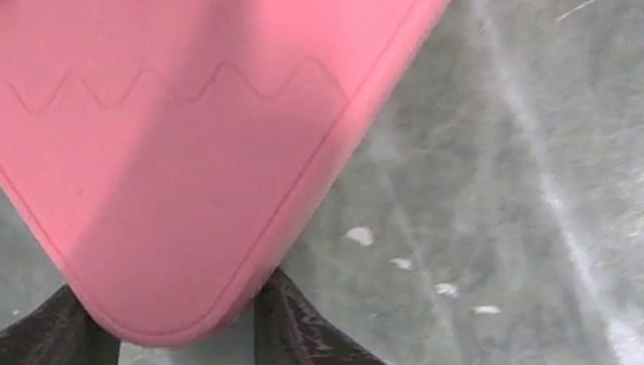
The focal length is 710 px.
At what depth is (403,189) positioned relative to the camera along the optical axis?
0.149 meters

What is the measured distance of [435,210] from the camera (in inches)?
5.88

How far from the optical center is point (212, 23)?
0.104m

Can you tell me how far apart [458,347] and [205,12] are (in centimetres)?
9.0

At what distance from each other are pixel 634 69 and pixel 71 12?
0.104 m

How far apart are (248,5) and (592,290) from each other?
3.65 inches

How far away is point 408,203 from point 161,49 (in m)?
0.065

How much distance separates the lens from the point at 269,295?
0.394 feet

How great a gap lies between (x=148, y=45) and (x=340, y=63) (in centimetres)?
2.9

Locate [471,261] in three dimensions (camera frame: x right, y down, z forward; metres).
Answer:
(0.030, 0.016, 0.151)

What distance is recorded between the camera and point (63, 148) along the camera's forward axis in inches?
4.25

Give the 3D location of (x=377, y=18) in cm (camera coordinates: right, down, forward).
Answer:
(0.7, -2.3, 10.2)

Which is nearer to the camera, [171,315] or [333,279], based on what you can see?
[171,315]

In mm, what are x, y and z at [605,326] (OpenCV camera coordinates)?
(56, 29, 151)

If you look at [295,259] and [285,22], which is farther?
[295,259]

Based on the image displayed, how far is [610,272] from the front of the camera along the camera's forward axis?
149mm

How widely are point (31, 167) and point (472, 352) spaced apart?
3.84 inches

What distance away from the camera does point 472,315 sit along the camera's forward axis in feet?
0.500

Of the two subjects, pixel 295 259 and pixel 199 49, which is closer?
pixel 199 49

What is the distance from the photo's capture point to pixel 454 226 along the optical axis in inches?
5.89

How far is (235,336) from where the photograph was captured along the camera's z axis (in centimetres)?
15.7
